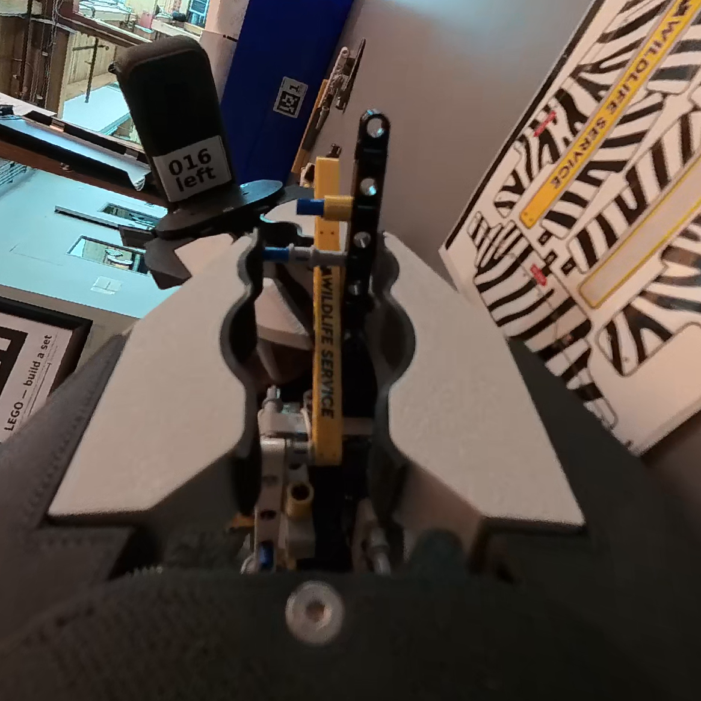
Question: Pixel [47, 144] — depth, in m?
Answer: 0.734 meters or so.

Question: How far does the camera sit from pixel [572, 211], in m?
Answer: Around 0.124 meters.

Question: Tell which is farther away: pixel [603, 172] or pixel [432, 341].
Answer: Farther: pixel [603, 172]

Question: does the camera sit more than 0.08 meters from pixel [244, 355]
Answer: yep

Question: Now find how far pixel [244, 355] is from pixel [572, 211]. Report lengths in m.
Answer: 0.090 meters

